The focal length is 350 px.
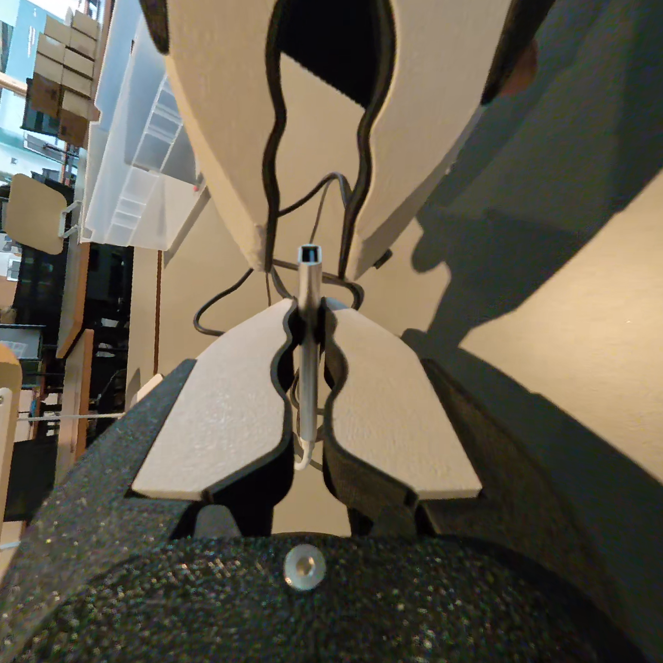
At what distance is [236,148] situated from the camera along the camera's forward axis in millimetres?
82

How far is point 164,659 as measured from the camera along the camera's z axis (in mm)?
39

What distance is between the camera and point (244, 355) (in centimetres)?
9.3

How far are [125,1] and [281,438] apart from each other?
53.9cm

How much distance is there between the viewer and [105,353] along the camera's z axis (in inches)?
75.35

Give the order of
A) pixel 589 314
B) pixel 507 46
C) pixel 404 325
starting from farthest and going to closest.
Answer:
1. pixel 404 325
2. pixel 589 314
3. pixel 507 46

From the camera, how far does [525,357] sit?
13.2 cm

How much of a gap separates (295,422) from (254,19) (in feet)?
0.633

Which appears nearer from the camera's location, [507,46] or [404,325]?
[507,46]

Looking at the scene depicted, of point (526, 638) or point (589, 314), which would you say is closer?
point (526, 638)

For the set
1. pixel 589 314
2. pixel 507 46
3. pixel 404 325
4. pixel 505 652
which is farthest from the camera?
pixel 404 325

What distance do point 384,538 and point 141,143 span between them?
38.4 centimetres

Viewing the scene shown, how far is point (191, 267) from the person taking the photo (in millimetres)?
400

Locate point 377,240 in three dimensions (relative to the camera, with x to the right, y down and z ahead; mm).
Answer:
(12, -26, 100)

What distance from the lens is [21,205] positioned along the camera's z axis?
59.05 inches

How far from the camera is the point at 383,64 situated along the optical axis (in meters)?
0.081

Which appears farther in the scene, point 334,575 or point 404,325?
point 404,325

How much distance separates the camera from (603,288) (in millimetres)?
118

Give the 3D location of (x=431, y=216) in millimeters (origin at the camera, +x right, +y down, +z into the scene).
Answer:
(46, -55, 168)

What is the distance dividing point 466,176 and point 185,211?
36.0 cm

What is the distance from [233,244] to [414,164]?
0.264 m

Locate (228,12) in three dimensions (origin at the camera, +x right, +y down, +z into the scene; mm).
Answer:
(-21, -64, 69)

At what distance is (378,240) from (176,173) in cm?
34.4
